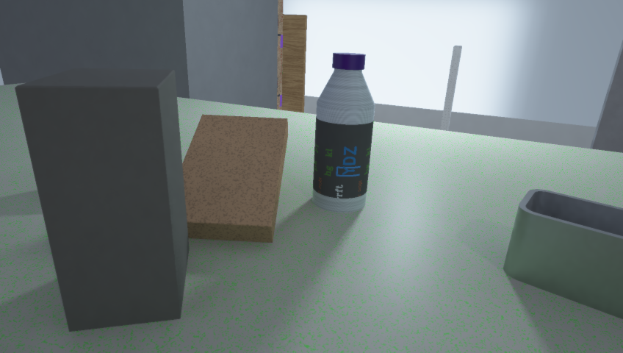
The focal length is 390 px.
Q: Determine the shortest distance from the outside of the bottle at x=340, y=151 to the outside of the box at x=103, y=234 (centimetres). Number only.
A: 13.5
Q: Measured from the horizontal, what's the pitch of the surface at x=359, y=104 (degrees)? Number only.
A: 64
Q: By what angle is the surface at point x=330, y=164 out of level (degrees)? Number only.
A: 90
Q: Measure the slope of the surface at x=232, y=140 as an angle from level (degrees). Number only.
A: 25
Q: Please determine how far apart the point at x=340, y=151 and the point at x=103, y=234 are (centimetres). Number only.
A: 21.3
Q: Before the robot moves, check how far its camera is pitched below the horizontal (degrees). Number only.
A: 21
